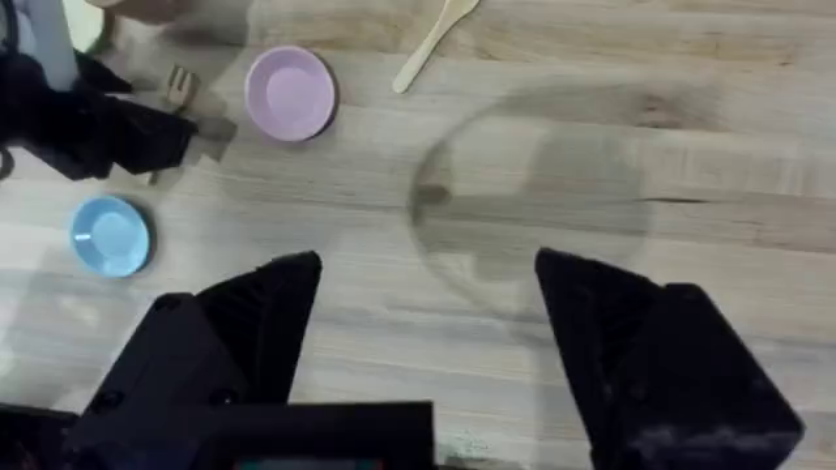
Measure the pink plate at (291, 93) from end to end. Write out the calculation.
Real size ≈ 7.7 cm
Opposite edges: (290, 47), (290, 140)
Size in pixels = 140 - 47 = 93 px
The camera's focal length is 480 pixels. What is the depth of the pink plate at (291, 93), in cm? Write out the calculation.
Distance = focal length * real size / size in pixels = 480 * 7.7 / 93 = 39.7 cm
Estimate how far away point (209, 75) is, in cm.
42.3
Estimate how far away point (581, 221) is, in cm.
41.2
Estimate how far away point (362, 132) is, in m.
0.418
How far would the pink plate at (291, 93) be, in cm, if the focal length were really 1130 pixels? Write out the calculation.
Distance = focal length * real size / size in pixels = 1130 * 7.7 / 93 = 93.6 cm
